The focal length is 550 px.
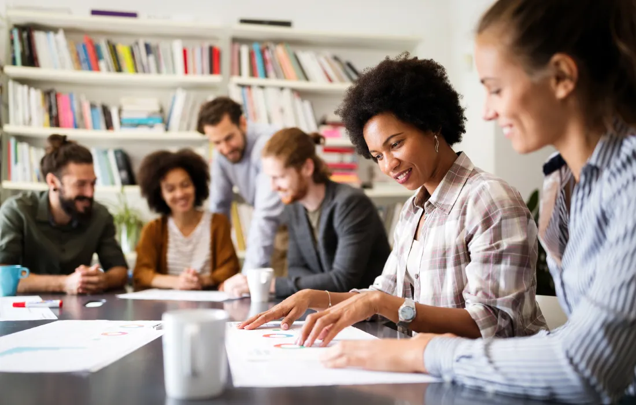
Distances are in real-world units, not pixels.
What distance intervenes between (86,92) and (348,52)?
5.92ft

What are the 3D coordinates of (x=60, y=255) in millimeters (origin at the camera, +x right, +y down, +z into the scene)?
(-1120, 230, 2387)

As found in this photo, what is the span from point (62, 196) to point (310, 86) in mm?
1760

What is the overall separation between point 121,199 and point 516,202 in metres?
3.02

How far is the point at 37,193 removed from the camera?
2482mm

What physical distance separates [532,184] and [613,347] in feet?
9.70

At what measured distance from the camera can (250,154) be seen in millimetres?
2939

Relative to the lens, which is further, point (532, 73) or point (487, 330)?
point (487, 330)

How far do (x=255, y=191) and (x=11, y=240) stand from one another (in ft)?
3.74

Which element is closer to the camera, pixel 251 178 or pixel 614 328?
pixel 614 328

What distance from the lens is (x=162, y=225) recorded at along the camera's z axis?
8.50ft

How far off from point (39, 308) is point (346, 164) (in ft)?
7.63

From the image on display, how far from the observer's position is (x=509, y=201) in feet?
3.81

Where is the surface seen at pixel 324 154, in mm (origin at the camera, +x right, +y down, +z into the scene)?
(40, -316, 3598)

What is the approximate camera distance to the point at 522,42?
30.6 inches

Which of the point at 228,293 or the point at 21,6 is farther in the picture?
the point at 21,6

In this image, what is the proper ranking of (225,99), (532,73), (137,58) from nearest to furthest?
1. (532,73)
2. (225,99)
3. (137,58)

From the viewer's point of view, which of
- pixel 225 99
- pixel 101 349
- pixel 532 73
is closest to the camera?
pixel 532 73

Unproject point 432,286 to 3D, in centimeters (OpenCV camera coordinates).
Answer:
(26, 19, 127)

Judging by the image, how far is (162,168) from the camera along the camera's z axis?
8.66 ft

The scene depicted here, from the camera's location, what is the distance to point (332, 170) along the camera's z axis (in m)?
3.60

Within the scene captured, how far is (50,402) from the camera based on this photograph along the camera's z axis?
696mm

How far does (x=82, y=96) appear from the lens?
3510 mm
